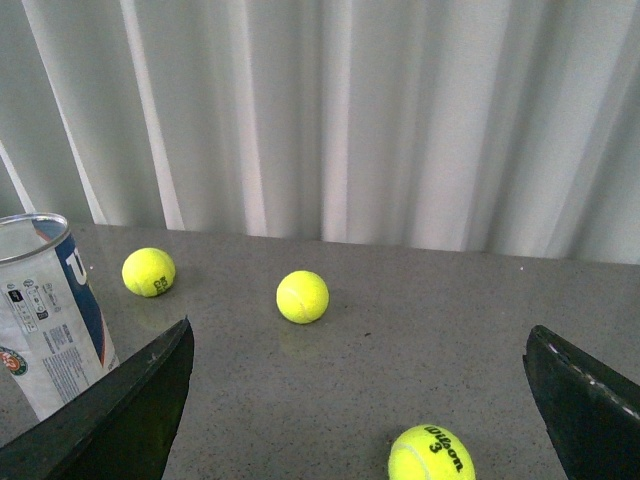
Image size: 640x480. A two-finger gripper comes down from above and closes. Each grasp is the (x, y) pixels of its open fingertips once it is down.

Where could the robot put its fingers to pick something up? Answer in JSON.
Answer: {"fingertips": [[274, 308], [331, 289]]}

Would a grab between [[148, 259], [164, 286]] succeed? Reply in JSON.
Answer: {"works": true}

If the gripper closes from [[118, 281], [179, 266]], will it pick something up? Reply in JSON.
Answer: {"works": true}

